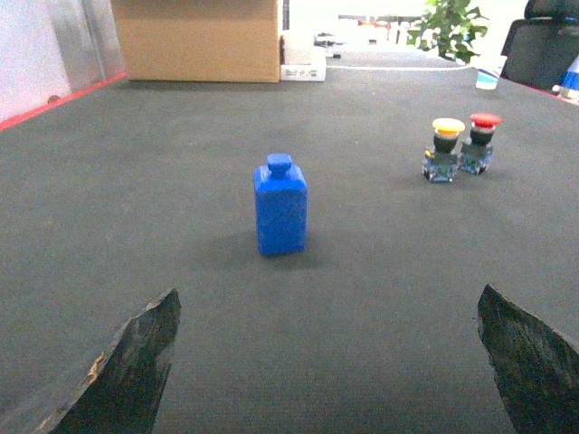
How much approach distance remains between the fingertips and the blue moulded-plastic block at 280,184, in cm? Round it. Answer in JSON. Answer: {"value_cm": 23}
Which way is the blue moulded-plastic block at 280,184 from the fingertips, left or right, and how far, in cm? Round it. Answer in JSON. Use signs: + is right. Answer: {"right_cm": -2}
